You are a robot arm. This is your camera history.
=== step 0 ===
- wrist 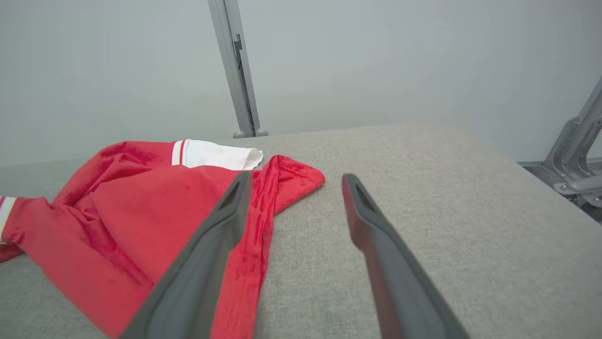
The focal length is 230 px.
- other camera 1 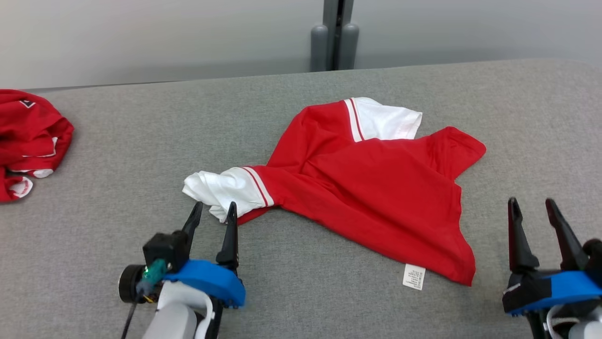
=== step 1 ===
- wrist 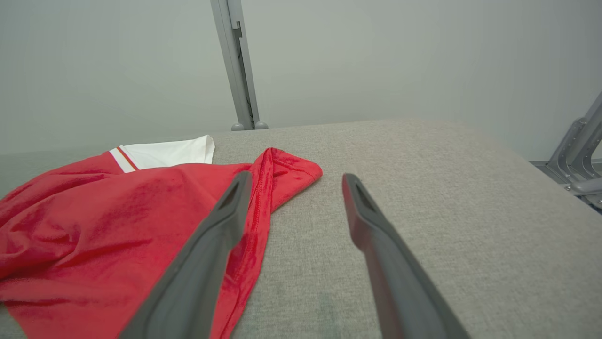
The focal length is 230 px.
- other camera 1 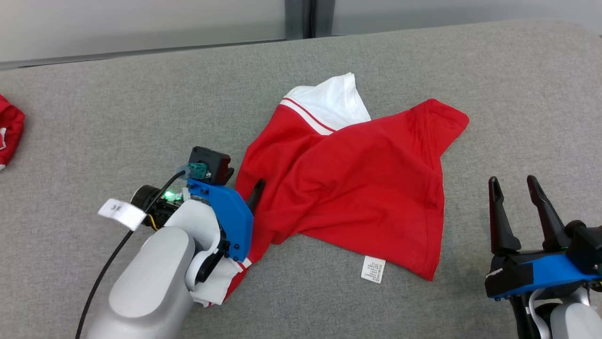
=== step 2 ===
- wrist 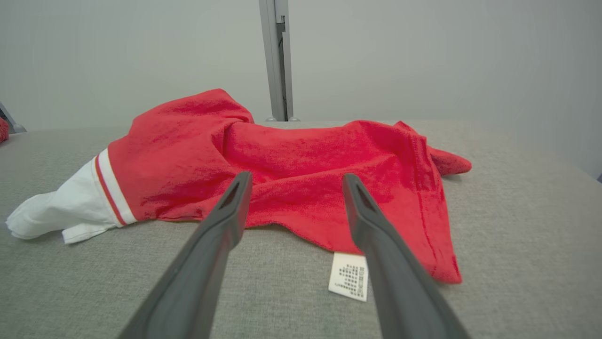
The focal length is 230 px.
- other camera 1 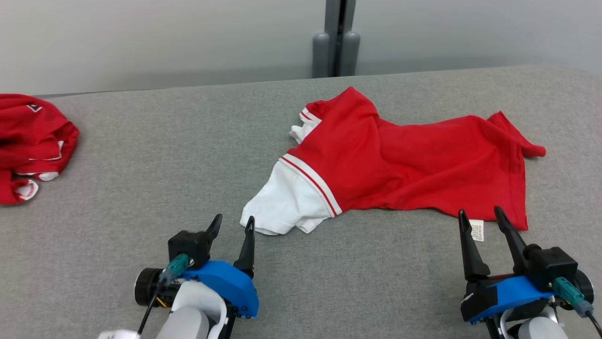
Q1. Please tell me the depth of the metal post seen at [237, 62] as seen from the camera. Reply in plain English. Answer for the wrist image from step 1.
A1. About 59.0 centimetres from the camera.

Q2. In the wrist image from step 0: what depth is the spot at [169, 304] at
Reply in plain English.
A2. It's 5.3 centimetres away.

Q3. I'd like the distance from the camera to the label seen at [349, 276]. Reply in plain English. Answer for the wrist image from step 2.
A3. The label seen at [349, 276] sits about 15.8 centimetres away.

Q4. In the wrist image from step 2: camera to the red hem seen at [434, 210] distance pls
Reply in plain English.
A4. The depth is 19.7 centimetres.

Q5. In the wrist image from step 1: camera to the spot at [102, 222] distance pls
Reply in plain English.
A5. The camera is 18.6 centimetres from the spot at [102, 222].

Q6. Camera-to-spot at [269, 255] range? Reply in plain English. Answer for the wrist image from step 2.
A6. Its depth is about 17.4 centimetres.

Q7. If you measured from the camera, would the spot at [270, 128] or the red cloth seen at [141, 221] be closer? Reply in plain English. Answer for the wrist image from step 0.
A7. It's the red cloth seen at [141, 221].

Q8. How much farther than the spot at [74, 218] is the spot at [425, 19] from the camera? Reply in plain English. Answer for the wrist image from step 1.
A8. Approximately 35.6 centimetres.

